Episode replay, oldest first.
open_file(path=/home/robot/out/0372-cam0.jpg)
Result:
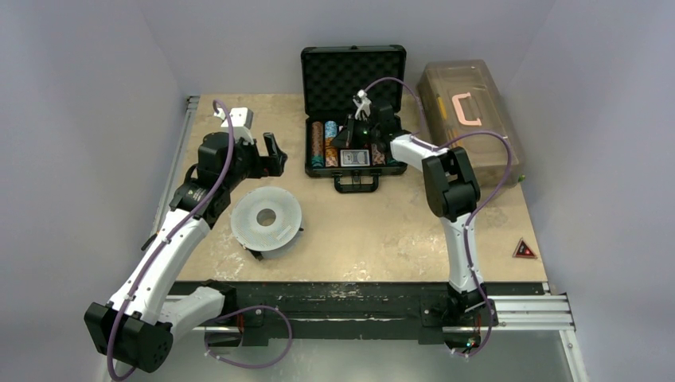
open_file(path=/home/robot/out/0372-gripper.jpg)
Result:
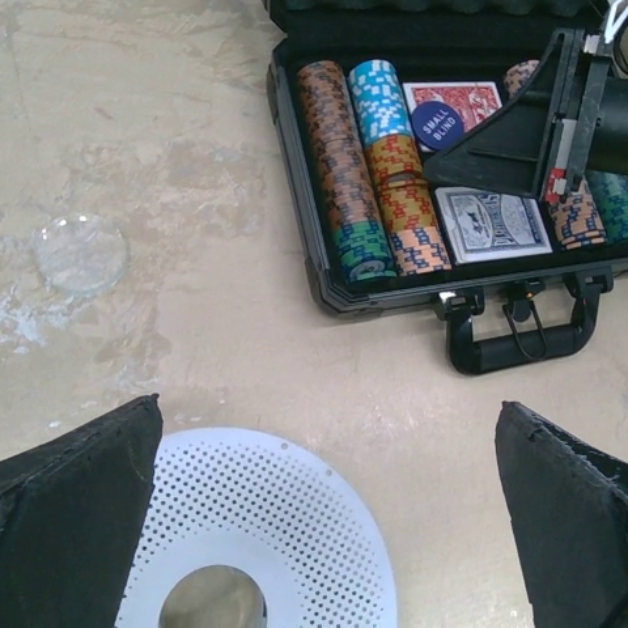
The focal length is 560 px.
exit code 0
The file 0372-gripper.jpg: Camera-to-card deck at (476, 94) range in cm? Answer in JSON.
{"estimate_cm": 48.9}
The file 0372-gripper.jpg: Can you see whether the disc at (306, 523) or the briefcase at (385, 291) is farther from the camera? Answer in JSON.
{"estimate": "briefcase"}
